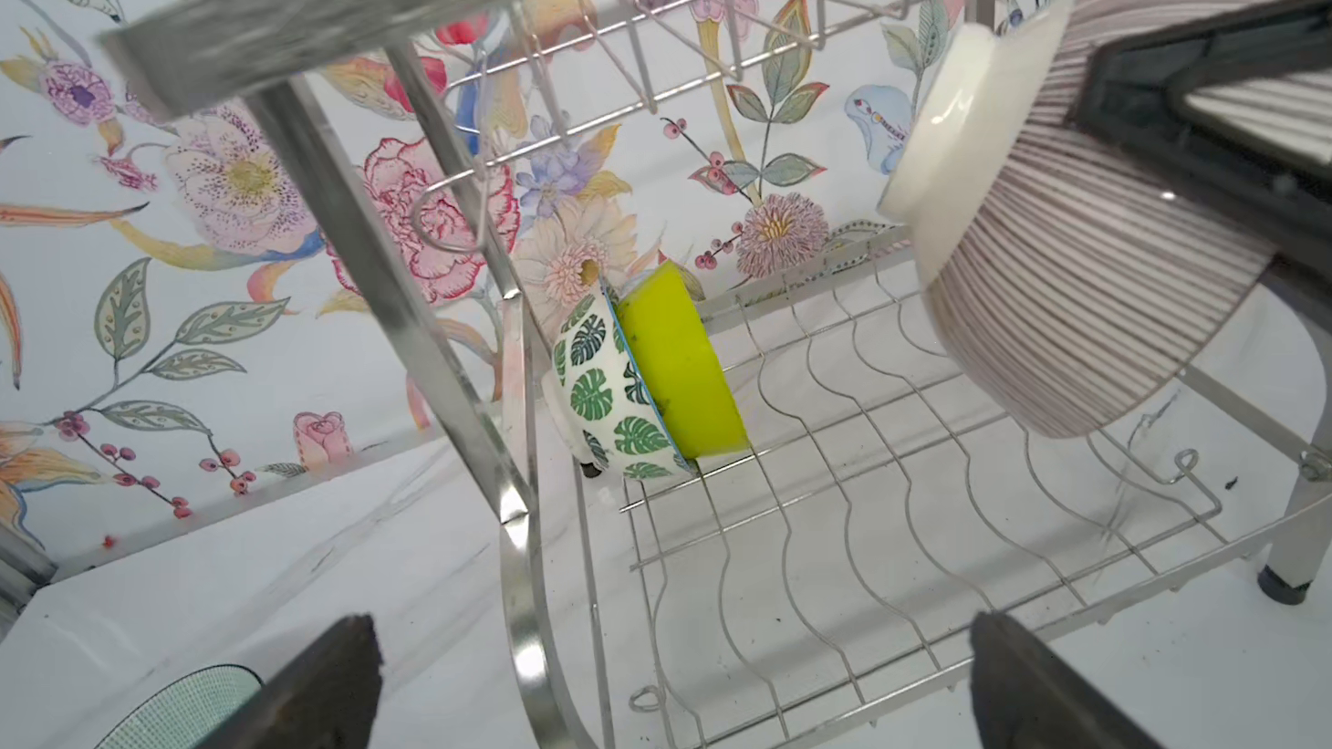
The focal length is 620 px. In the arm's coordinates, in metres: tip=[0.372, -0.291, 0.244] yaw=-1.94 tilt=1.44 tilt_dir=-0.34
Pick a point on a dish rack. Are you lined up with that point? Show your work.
Dish rack: pixel (900, 521)
Spot straight below the gripper: below the image
Error right in the image ≈ 0.080 m
Error up in the image ≈ 0.181 m
Image right, in the arm's axes = (cos(yaw), sin(yaw)) = (cos(-1.94), sin(-1.94)) = (-0.361, -0.933)
Image up, in the arm's axes = (-sin(yaw), cos(yaw)) = (0.933, -0.361)
Move = error right × image right + error up × image up = 0.080 × (-0.361, -0.933) + 0.181 × (0.933, -0.361) = (0.140, -0.140) m
Goal = tip + move = (0.372, -0.291) + (0.140, -0.140) = (0.512, -0.431) m
Length of the move = √(0.140² + (-0.140)²) = 0.198 m
Lined up (within 0.02 m)? 0.198 ≥ 0.02, so no
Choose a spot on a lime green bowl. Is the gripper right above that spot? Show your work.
Lime green bowl: pixel (681, 370)
Spot straight below the gripper: below the image
Error right in the image ≈ -0.019 m
Error up in the image ≈ 0.189 m
Image right, in the arm's axes = (cos(yaw), sin(yaw)) = (cos(-1.94), sin(-1.94)) = (-0.361, -0.933)
Image up, in the arm's axes = (-sin(yaw), cos(yaw)) = (0.933, -0.361)
Move = error right × image right + error up × image up = -0.019 × (-0.361, -0.933) + 0.189 × (0.933, -0.361) = (0.183, -0.051) m
Goal = tip + move = (0.372, -0.291) + (0.183, -0.051) = (0.555, -0.342) m
Length of the move = √(0.183² + (-0.051)²) = 0.190 m
Lined up (within 0.02 m)? 0.190 ≥ 0.02, so no
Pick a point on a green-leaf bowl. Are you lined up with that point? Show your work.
Green-leaf bowl: pixel (614, 389)
Spot straight below the gripper: below the image
Error right in the image ≈ -0.052 m
Error up in the image ≈ 0.179 m
Image right, in the arm's axes = (cos(yaw), sin(yaw)) = (cos(-1.94), sin(-1.94)) = (-0.361, -0.933)
Image up, in the arm's axes = (-sin(yaw), cos(yaw)) = (0.933, -0.361)
Move = error right × image right + error up × image up = -0.052 × (-0.361, -0.933) + 0.179 × (0.933, -0.361) = (0.186, -0.016) m
Goal = tip + move = (0.372, -0.291) + (0.186, -0.016) = (0.558, -0.307) m
Length of the move = √(0.186² + (-0.016)²) = 0.187 m
Lined up (within 0.02 m)? 0.187 ≥ 0.02, so no
